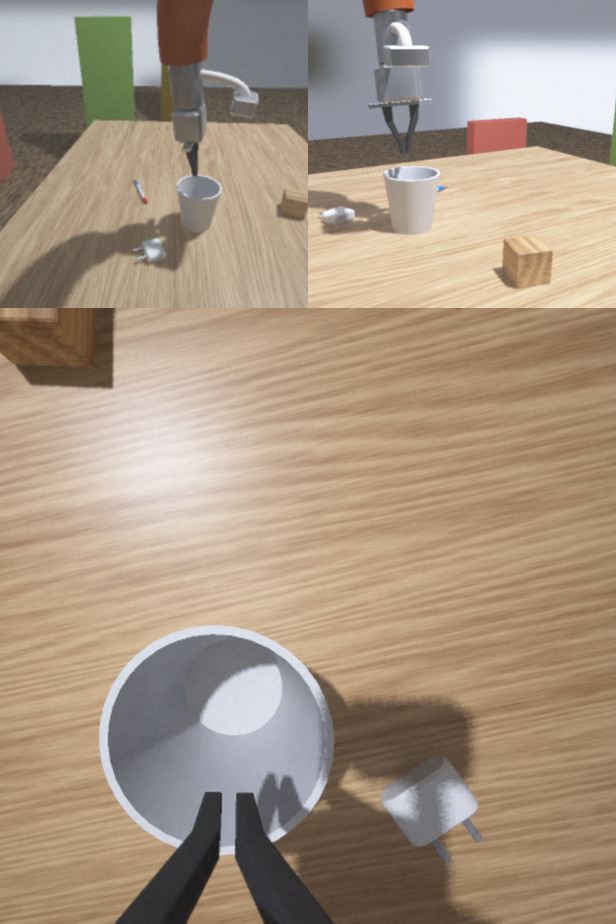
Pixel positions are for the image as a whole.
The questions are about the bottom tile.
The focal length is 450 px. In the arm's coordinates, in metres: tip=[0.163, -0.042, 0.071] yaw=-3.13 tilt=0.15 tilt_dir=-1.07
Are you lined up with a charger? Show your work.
Charger: pixel (431, 803)
Spot straight below the gripper: (246, 702)
Error right in the image ≈ 0.093 m
Error up in the image ≈ -0.044 m
Image right, in the arm's axes = (cos(yaw), sin(yaw)) = (cos(-3.13), sin(-3.13)) = (-1.000, -0.012)
Image up, in the arm's axes = (-sin(yaw), cos(yaw)) = (0.012, -1.000)
Move = error right × image right + error up × image up = 0.093 × (-1.000, -0.012) + (-0.044) × (0.012, -1.000) = (-0.094, 0.043) m
New position = tip + move = (0.163, -0.042) + (-0.094, 0.043) = (0.069, 0.001) m
Length of the move = √((-0.094)² + 0.043²) = 0.103 m
Lined up (within 0.02 m)? 0.103 ≥ 0.02, so no
